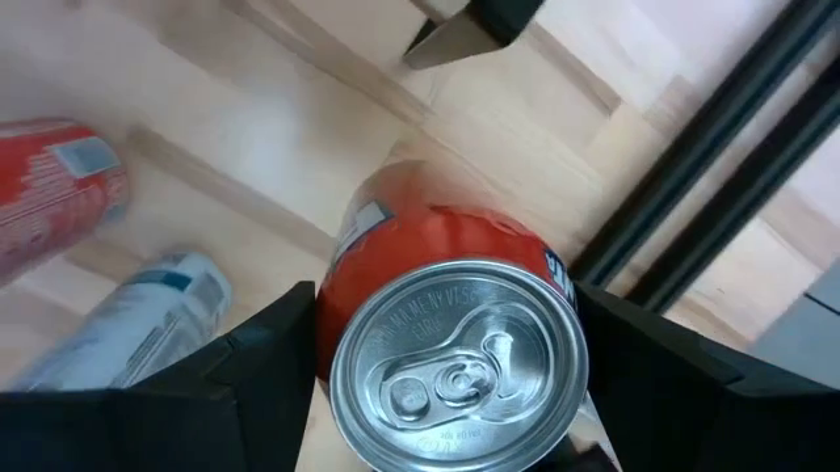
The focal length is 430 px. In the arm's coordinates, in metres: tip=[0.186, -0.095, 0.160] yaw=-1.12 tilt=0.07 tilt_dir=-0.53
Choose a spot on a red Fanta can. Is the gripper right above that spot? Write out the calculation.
Red Fanta can: at (453, 342)
Where the gripper would land: (461, 307)
Gap right in the image ≈ -0.005 m
Gap up in the image ≈ 0.004 m
Image right, in the arm's axes = (cos(yaw), sin(yaw)) = (cos(-1.12), sin(-1.12)) = (0.436, -0.900)
Image up, in the arm's axes = (-sin(yaw), cos(yaw)) = (0.900, 0.436)
Move = gap right · image right + gap up · image up = -0.005 · (0.436, -0.900) + 0.004 · (0.900, 0.436) = (0.001, 0.006) m
Goal = tip + move = (0.186, -0.095) + (0.001, 0.006) = (0.187, -0.089) m
Length of the move = √(0.001² + 0.006²) = 0.006 m
Lined up (within 0.02 m)? 0.006 < 0.02, so yes
